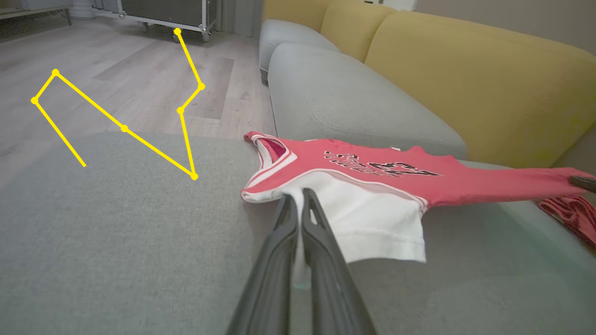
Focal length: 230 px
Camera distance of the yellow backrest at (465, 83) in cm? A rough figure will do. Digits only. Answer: 80
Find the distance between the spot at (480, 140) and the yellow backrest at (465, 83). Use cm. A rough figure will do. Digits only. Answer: 23
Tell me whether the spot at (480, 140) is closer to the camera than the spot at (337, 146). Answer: Nope
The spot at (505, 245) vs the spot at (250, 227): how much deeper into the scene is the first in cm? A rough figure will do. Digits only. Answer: 6
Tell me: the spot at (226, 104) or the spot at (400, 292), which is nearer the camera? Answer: spot at (400, 292)
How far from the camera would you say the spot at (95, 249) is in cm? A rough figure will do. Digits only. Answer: 19
